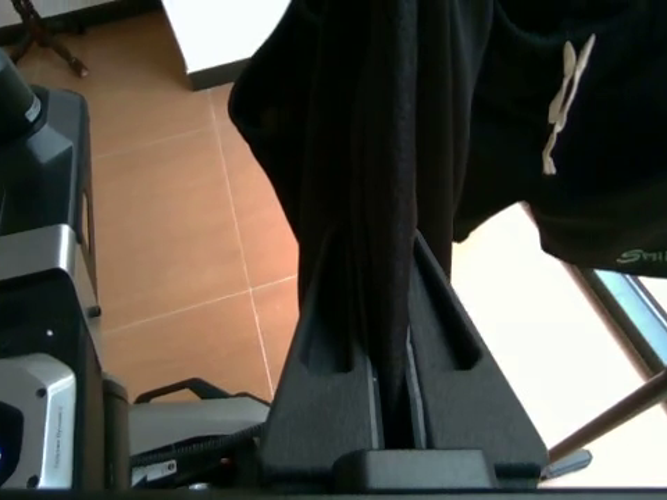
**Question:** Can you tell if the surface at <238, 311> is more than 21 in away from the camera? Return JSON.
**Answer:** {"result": true}

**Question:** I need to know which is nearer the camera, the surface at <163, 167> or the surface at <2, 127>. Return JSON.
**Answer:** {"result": "surface at <2, 127>"}

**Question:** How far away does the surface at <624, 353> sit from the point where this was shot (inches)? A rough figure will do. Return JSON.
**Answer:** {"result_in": 44}

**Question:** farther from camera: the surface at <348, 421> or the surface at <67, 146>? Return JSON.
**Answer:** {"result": "surface at <67, 146>"}

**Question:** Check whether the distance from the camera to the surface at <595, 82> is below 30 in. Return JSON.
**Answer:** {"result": true}

